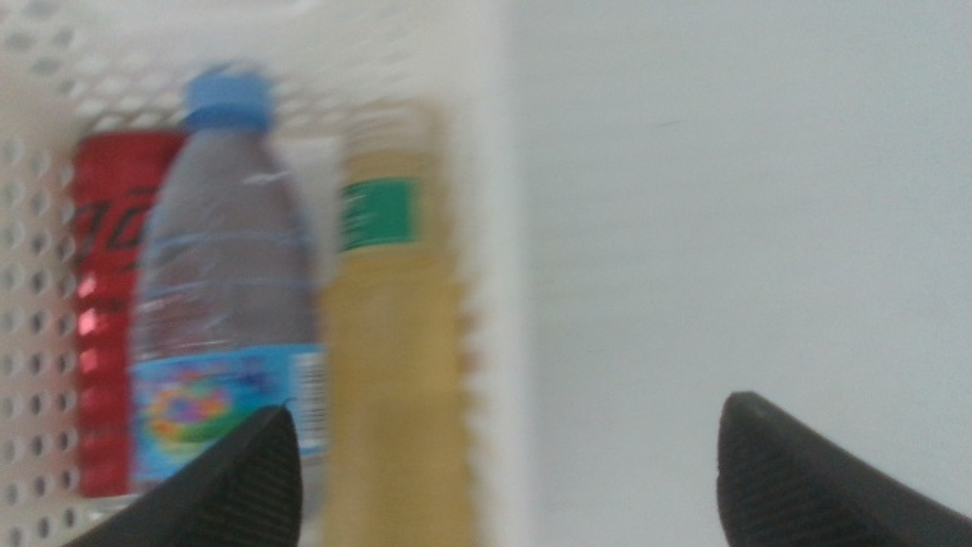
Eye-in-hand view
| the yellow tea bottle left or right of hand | left |
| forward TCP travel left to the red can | 6 in |
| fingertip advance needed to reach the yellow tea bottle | 5 in |
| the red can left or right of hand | left |
